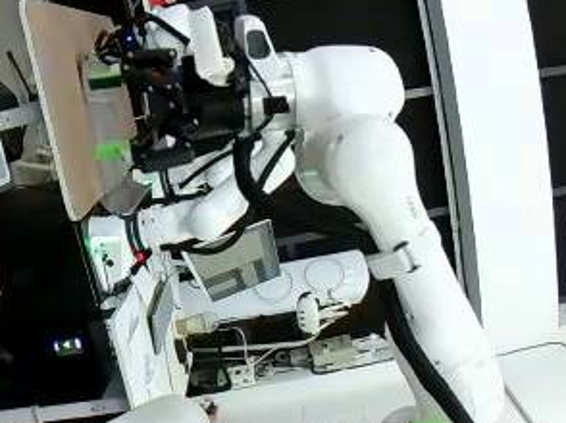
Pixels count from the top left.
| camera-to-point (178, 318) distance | 2.81 m. |
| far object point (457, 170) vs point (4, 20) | Point (457, 170). |
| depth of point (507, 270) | 4.83 m. |
